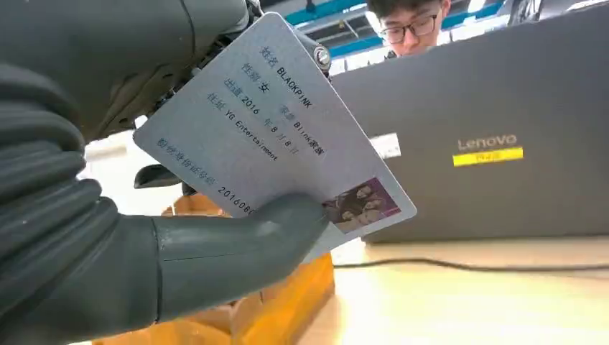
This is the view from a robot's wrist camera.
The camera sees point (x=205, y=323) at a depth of 25.0 cm.
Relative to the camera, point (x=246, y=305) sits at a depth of 25.6 cm.
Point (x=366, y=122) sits 41.8 cm from the camera.
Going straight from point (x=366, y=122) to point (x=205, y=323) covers 30.2 cm.
